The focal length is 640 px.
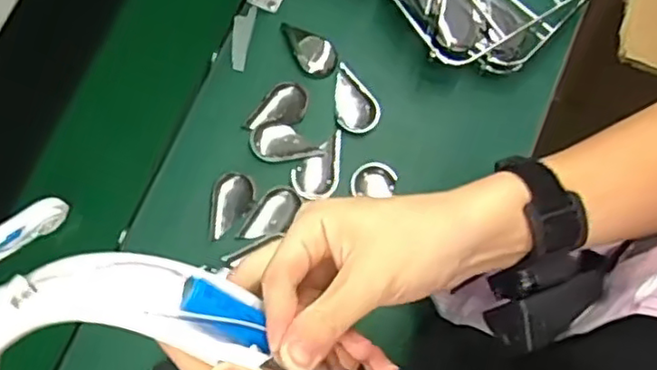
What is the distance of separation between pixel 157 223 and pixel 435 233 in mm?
462

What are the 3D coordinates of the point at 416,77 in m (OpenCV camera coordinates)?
(0.106, -0.130, 0.805)

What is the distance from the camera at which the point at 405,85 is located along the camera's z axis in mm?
798

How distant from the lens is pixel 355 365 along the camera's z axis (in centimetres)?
33.4

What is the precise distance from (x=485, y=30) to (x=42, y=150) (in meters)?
0.557

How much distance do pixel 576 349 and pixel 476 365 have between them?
11.5 cm

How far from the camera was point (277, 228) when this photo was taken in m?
0.728

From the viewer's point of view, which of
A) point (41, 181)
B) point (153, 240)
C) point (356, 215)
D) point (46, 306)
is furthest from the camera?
point (41, 181)

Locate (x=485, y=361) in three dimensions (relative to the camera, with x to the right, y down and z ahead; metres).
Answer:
(0.108, 0.122, 0.450)

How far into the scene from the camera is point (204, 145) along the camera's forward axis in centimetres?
73.8

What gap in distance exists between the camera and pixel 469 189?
1.158 feet

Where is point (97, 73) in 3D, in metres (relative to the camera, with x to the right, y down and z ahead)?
(-0.288, -0.139, 0.786)

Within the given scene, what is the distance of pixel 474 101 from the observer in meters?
0.819

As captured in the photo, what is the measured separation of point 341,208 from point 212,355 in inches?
3.98

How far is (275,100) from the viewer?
2.510 ft

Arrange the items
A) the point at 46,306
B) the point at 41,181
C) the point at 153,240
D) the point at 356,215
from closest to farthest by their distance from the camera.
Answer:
the point at 46,306 < the point at 356,215 < the point at 153,240 < the point at 41,181

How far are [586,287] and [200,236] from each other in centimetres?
44.8

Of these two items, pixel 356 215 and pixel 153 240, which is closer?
pixel 356 215

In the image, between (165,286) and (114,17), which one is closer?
(165,286)

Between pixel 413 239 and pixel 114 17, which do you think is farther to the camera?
pixel 114 17

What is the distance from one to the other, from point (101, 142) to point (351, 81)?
33.2 centimetres

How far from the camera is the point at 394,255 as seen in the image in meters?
0.313

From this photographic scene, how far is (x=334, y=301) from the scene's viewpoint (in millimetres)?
305
